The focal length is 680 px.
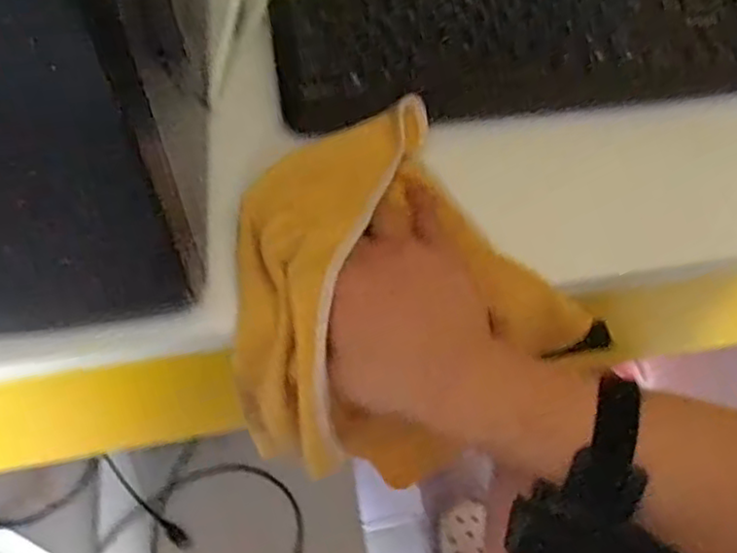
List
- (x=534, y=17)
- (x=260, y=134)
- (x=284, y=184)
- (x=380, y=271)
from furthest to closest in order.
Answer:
1. (x=534, y=17)
2. (x=260, y=134)
3. (x=284, y=184)
4. (x=380, y=271)

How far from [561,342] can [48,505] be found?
572mm

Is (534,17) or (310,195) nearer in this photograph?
(310,195)

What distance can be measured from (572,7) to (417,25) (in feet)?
0.410

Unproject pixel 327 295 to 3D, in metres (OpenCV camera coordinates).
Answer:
(-0.022, 0.011, 0.375)

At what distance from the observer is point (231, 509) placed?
814 mm

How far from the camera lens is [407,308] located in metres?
0.377

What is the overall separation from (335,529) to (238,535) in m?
0.115

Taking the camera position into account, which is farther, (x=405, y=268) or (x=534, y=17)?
(x=534, y=17)

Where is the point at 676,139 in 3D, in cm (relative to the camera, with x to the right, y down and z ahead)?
(23.3, -10.4, 50.6)

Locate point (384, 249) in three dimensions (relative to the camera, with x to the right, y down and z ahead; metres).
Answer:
(0.009, -0.015, 0.387)

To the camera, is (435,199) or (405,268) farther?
(435,199)

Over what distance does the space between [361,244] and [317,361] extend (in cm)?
7.1

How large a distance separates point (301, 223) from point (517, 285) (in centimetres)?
13.2

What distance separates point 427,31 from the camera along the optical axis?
50.7 centimetres

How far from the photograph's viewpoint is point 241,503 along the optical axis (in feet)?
2.673

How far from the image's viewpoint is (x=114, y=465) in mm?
843

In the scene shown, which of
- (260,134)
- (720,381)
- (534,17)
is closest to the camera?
(260,134)

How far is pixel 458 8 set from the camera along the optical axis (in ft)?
1.700

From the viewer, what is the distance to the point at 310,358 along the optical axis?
0.370 m

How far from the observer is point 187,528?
2.664 feet

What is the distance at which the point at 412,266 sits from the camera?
0.384 meters

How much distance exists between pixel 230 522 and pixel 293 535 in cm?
7.6
